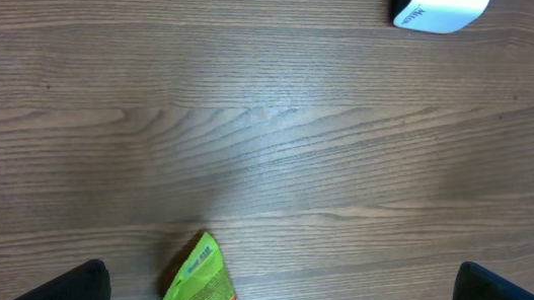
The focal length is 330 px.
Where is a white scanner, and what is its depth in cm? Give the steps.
Position in the image: (440, 4)
Opposite edges: (396, 6), (485, 6)
Span in the image = 485 - 396 = 89 px
Actual span: about 9.2 cm
Distance from the camera = focal length * actual span / span in the image = 330 * 9.2 / 89 = 34.1 cm
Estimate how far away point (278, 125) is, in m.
0.38
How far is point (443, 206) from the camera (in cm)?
43.0
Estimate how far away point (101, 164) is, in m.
0.34
